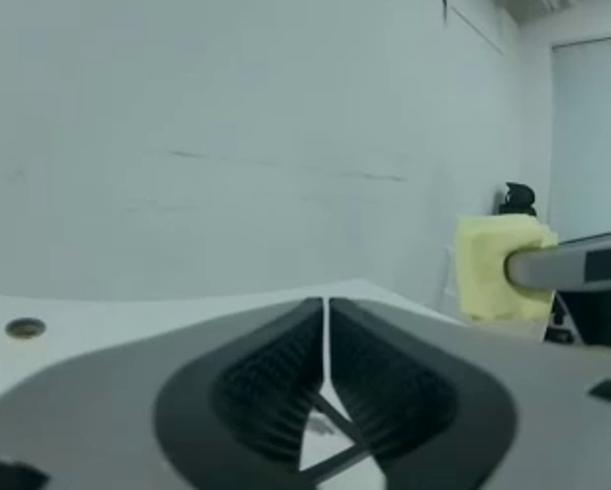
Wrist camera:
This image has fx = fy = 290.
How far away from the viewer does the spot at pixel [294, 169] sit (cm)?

96.8

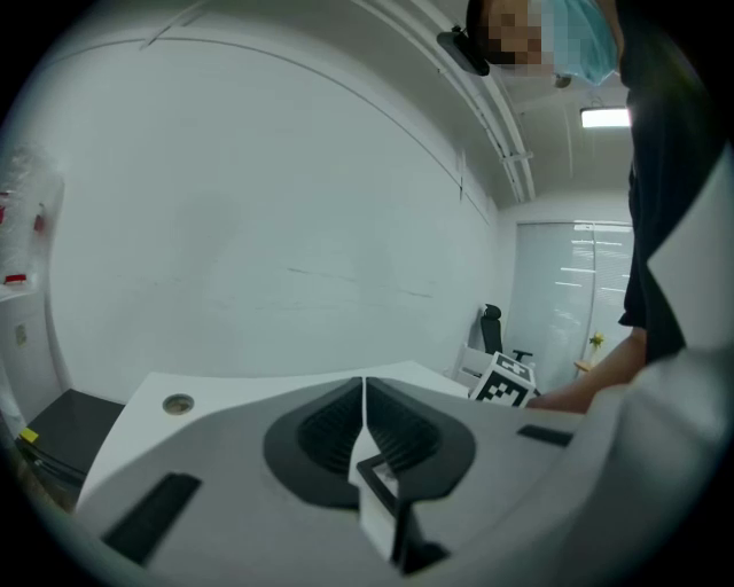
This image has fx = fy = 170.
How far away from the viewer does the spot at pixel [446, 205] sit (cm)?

123.2

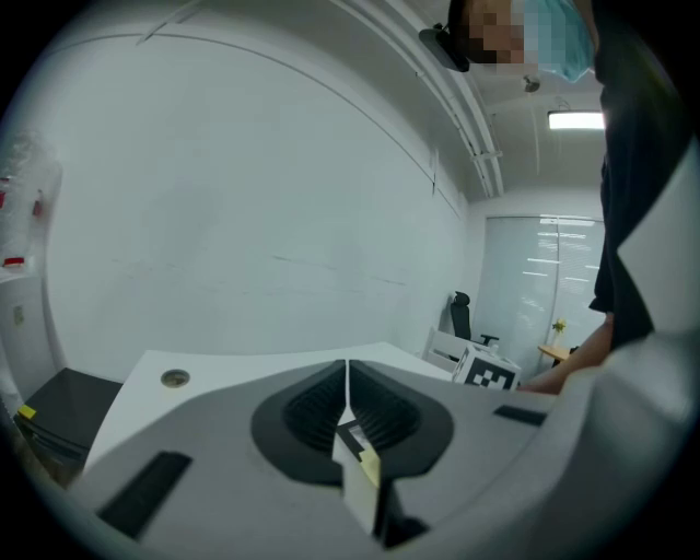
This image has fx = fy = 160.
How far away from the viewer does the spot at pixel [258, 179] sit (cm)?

56.8

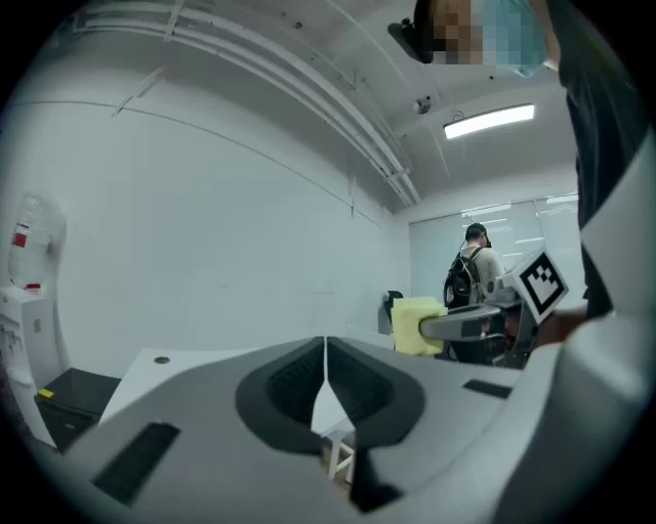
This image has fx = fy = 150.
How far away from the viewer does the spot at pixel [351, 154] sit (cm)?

210.1

